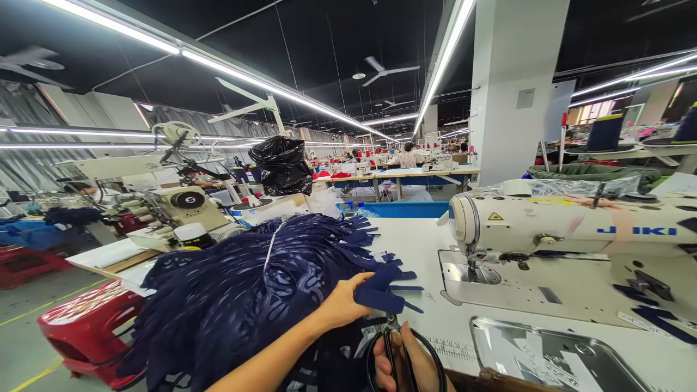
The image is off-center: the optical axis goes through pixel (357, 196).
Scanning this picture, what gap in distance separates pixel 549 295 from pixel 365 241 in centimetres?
43.4

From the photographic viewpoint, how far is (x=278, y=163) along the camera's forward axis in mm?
556

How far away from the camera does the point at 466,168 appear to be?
2.09 meters

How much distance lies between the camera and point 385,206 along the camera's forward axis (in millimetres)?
1005

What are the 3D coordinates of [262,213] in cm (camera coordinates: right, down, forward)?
(-56.6, 13.8, 102.8)

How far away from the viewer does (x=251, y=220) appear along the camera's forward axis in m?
0.97

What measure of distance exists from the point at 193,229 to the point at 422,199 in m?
1.87

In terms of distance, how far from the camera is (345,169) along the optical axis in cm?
241.7

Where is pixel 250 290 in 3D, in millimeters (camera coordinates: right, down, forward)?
(-204, 238, 329)

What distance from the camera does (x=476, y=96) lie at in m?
2.32

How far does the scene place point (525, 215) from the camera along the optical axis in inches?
10.70

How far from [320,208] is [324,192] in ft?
0.38

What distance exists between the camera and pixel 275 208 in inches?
41.67

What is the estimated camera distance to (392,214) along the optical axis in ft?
3.37

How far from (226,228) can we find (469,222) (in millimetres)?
765

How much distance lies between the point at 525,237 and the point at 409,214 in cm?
73.7

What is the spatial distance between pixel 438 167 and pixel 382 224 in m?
1.66

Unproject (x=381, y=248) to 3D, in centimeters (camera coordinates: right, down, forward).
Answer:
(7.5, 21.6, 54.2)
